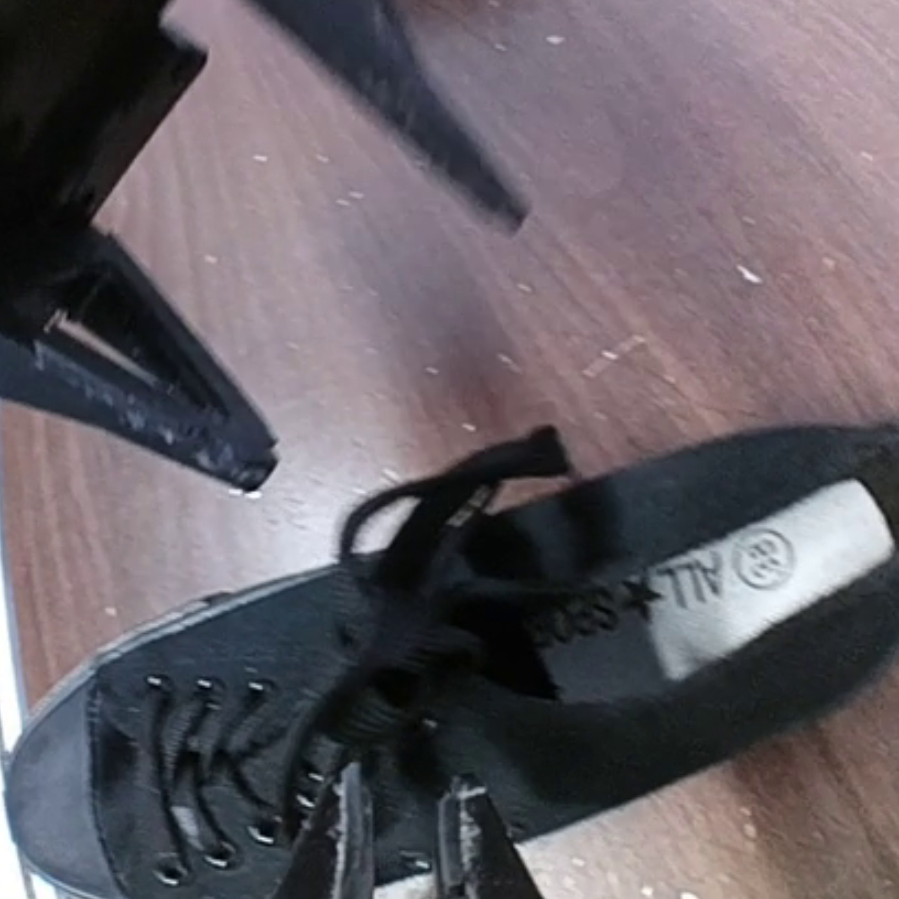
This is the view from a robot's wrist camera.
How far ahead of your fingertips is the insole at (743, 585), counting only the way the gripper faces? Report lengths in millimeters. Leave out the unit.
54
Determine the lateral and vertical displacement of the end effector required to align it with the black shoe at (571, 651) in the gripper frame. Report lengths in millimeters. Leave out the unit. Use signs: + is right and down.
[38, 25]
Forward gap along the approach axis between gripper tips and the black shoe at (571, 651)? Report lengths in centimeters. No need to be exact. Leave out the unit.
6
